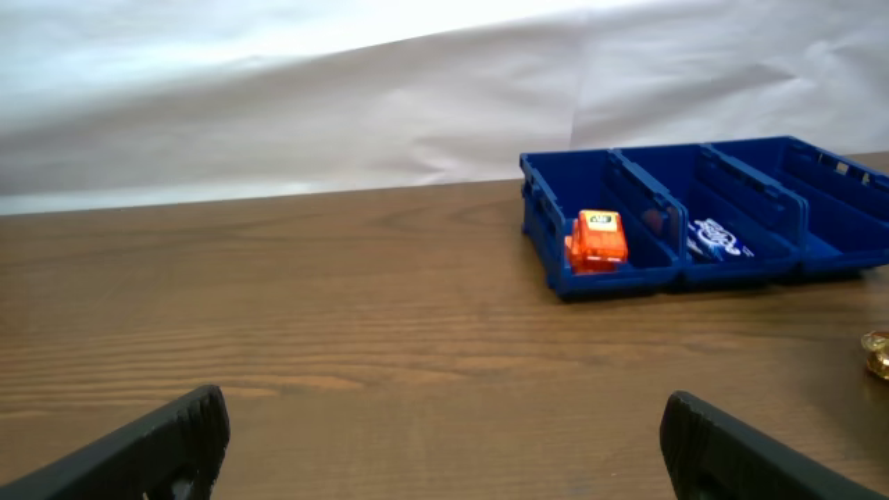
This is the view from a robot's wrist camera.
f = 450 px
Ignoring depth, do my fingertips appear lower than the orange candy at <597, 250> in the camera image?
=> Yes.
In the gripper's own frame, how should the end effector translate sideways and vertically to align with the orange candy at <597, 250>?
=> It's 12.2 cm right and 9.9 cm down in the gripper's frame.
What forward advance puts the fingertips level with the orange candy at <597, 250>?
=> About 28.6 cm, forward only.
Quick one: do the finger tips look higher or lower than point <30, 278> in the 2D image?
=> In the 2D image, the finger tips appear lower than point <30, 278>.
